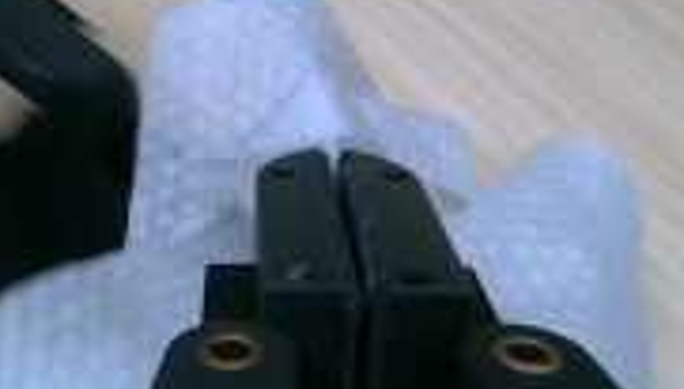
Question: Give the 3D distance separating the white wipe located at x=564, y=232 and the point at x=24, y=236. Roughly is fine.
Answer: 8 centimeters.

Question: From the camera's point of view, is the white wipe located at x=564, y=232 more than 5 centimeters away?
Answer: Yes.

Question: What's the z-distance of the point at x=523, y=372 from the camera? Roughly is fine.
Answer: 7 centimeters.

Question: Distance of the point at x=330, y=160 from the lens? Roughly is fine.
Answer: 10 centimeters.

